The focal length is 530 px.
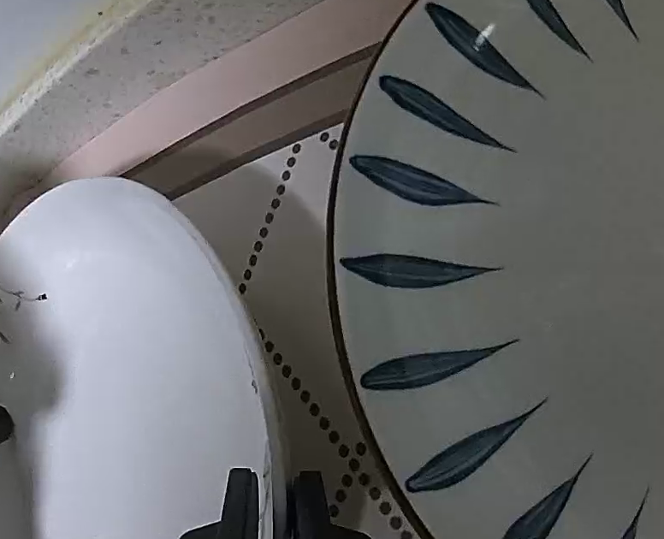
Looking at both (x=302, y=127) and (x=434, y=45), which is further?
(x=302, y=127)

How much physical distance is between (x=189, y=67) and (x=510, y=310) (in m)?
0.152

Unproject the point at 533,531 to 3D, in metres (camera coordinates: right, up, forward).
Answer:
(0.048, -0.058, 0.104)

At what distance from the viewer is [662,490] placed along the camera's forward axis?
0.324 ft

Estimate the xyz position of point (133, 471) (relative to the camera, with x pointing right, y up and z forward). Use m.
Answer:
(-0.067, -0.068, 0.161)

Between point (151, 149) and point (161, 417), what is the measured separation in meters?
0.110

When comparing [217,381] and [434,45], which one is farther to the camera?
[217,381]

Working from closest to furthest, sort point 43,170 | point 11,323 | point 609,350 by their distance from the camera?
point 609,350, point 11,323, point 43,170

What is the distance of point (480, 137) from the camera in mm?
134

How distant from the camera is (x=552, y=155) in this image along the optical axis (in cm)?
13.0

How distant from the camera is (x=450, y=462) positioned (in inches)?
4.26

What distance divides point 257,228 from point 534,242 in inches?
3.46

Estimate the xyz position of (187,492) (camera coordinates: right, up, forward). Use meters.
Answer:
(-0.045, -0.069, 0.150)

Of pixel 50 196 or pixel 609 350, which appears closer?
pixel 609 350

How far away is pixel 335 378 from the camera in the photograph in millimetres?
147

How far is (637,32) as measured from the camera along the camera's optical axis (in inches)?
4.81

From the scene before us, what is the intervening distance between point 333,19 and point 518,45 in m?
0.069

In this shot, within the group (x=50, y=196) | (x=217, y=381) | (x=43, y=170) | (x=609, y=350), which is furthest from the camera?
(x=43, y=170)

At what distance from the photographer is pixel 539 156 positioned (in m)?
0.131

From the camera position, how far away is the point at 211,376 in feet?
0.505

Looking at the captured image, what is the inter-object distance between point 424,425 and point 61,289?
0.158m

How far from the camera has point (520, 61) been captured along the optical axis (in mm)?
132

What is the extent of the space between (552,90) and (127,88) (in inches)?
6.35
